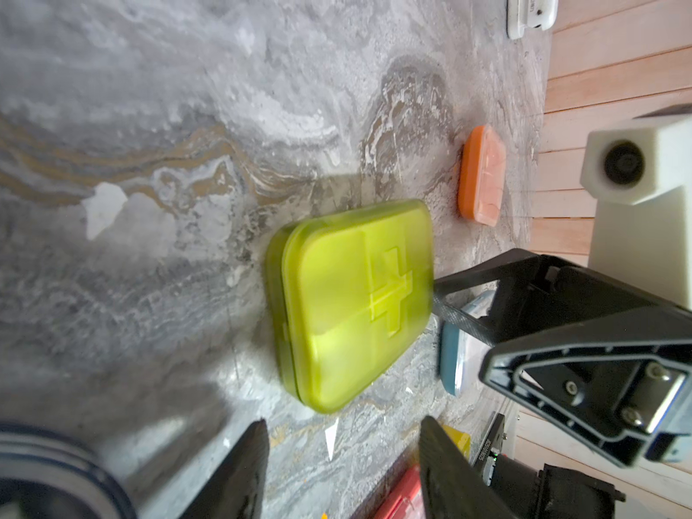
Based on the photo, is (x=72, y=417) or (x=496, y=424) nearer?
(x=72, y=417)

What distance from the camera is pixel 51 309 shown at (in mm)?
63

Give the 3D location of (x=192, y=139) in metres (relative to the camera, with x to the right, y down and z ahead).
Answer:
(-0.043, -0.031, 0.081)

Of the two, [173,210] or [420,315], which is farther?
[420,315]

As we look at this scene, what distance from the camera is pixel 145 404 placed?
0.256 ft

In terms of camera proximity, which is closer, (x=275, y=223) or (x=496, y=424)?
(x=275, y=223)

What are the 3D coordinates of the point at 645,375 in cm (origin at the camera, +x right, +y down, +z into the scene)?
(12.2, 4.4, 11.8)

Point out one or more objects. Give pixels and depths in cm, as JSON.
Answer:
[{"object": "orange pillbox", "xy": [481, 180], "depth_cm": 22.5}]

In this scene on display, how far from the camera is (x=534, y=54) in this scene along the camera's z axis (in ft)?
1.310

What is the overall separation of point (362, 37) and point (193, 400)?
0.493ft

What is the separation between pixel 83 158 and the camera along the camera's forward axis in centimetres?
6.4

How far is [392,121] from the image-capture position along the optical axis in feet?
0.511

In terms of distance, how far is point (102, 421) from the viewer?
71mm

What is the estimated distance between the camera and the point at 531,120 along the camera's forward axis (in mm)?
431

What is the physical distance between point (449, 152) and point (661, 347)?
0.510 feet

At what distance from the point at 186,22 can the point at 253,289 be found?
0.073m

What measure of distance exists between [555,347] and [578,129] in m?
0.605

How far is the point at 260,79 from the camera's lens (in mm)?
95
